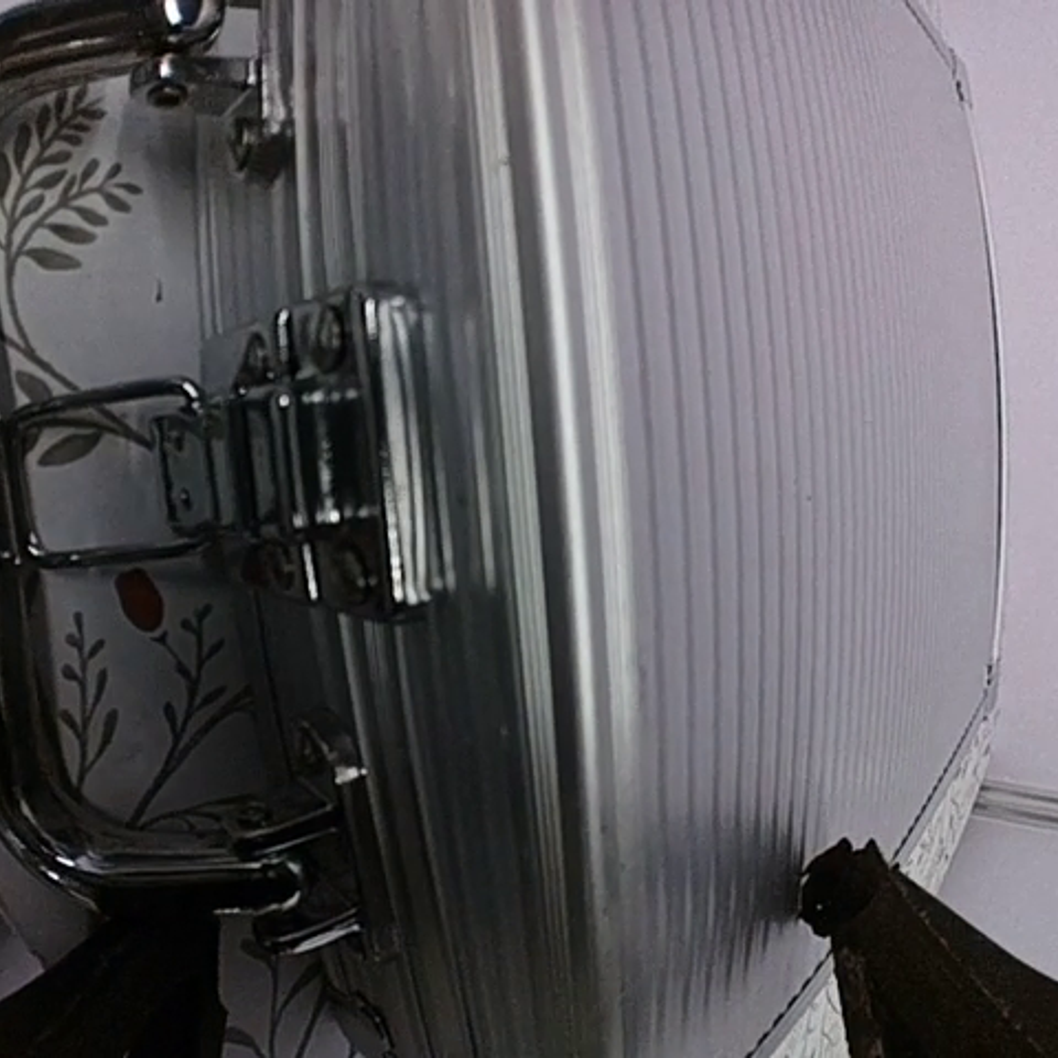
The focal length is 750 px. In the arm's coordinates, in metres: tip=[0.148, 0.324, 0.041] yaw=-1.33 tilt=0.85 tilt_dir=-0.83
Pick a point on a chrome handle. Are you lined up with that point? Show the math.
Chrome handle: pixel (49, 45)
Going straight down, the gripper lands at: (524, 909)
Error right in the picture ≈ -0.052 m
Error up in the picture ≈ 0.111 m
Picture right, in the arm's axes = (cos(yaw), sin(yaw)) = (cos(-1.33), sin(-1.33)) = (0.238, -0.971)
Picture up, in the arm's axes = (-sin(yaw), cos(yaw)) = (0.971, 0.238)
Move = error right × picture right + error up × picture up = -0.052 × (0.238, -0.971) + 0.111 × (0.971, 0.238) = (0.095, 0.077) m
Goal = tip + move = (0.148, 0.324) + (0.095, 0.077) = (0.243, 0.401) m
Length of the move = √(0.095² + 0.077²) = 0.122 m
Lined up (within 0.02 m)? 0.122 ≥ 0.02, so no
